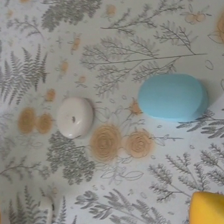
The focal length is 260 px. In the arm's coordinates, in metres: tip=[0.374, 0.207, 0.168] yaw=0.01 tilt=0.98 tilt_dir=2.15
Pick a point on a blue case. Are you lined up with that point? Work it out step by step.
Blue case: pixel (173, 97)
Where the gripper would land if lowered vertically: (213, 199)
Gap right in the picture ~ -0.011 m
Gap up in the picture ~ 0.082 m
Picture right, in the arm's axes = (cos(yaw), sin(yaw)) = (cos(0.01), sin(0.01)) = (1.000, 0.010)
Picture up, in the arm's axes = (-sin(yaw), cos(yaw)) = (-0.010, 1.000)
Move = gap right * picture right + gap up * picture up = -0.011 * (1.000, 0.010) + 0.082 * (-0.010, 1.000) = (-0.012, 0.082) m
Goal = tip + move = (0.374, 0.207) + (-0.012, 0.082) = (0.362, 0.289) m
Distance to move = sqrt((-0.012)**2 + 0.082**2) = 0.083 m
Lined up (within 0.02 m)? 0.083 >= 0.02, so no
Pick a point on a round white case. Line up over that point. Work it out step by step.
Round white case: pixel (75, 116)
Where the gripper would land if lowered vertically: (213, 199)
Gap right in the picture ~ -0.126 m
Gap up in the picture ~ 0.090 m
Picture right, in the arm's axes = (cos(yaw), sin(yaw)) = (cos(0.01), sin(0.01)) = (1.000, 0.010)
Picture up, in the arm's axes = (-sin(yaw), cos(yaw)) = (-0.010, 1.000)
Move = gap right * picture right + gap up * picture up = -0.126 * (1.000, 0.010) + 0.090 * (-0.010, 1.000) = (-0.127, 0.089) m
Goal = tip + move = (0.374, 0.207) + (-0.127, 0.089) = (0.247, 0.296) m
Distance to move = sqrt((-0.127)**2 + 0.089**2) = 0.155 m
Lined up to begin with (within 0.02 m)? 0.155 >= 0.02, so no
